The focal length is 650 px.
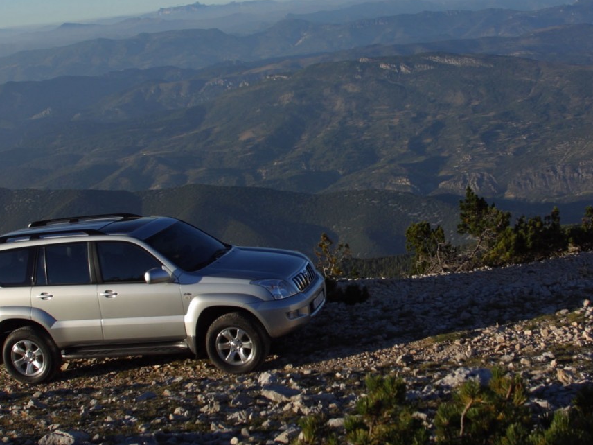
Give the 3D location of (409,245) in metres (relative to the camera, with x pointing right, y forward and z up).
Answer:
(4.54, 25.65, -0.91)

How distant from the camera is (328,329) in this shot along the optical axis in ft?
34.8

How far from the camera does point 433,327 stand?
33.4 ft

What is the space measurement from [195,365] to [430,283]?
614 centimetres

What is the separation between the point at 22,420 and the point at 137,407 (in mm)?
1341

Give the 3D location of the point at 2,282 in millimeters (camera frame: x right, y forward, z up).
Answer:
(-4283, 9675, -882)

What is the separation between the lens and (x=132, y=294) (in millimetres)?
9171

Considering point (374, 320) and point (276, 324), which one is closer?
point (276, 324)

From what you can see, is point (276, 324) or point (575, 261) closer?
point (276, 324)

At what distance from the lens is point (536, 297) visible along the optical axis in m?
11.3

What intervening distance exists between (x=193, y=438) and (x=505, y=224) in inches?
818

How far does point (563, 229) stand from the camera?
22891mm

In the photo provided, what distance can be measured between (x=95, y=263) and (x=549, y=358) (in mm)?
6283

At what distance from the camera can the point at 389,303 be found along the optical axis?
11967 millimetres

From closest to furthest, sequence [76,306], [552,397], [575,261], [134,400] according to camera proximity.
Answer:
1. [552,397]
2. [134,400]
3. [76,306]
4. [575,261]

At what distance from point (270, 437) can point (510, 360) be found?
135 inches

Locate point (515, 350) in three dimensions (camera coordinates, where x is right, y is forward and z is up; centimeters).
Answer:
(290, 841, -169)

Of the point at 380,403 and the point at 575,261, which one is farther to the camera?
the point at 575,261

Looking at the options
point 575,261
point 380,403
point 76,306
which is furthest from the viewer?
point 575,261

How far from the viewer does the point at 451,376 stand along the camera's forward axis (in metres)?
7.12

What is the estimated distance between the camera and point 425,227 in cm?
2558

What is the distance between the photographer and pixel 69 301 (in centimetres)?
940

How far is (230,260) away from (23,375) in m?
3.45
